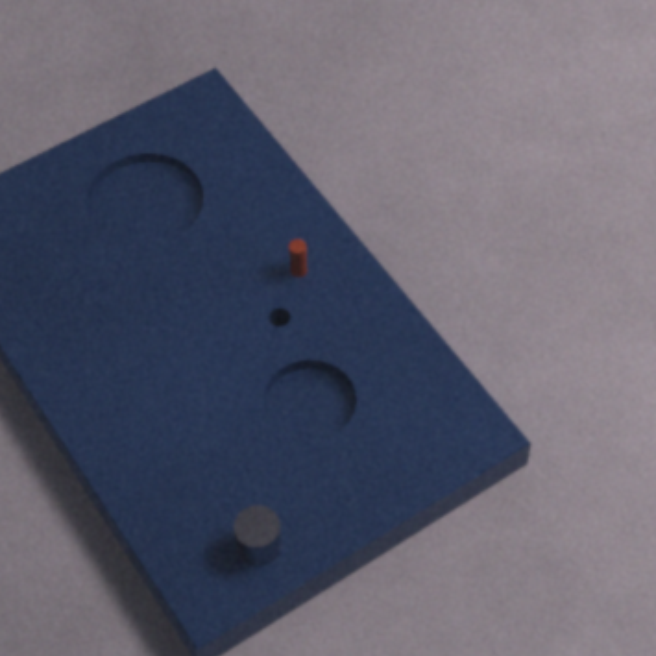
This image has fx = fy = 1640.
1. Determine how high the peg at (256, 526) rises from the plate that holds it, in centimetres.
Around 1.1 cm.
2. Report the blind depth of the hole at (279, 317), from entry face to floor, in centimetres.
Around 0.7 cm.
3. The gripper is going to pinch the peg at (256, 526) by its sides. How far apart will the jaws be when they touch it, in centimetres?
Around 1.1 cm.
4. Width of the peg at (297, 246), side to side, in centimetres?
Around 0.5 cm.
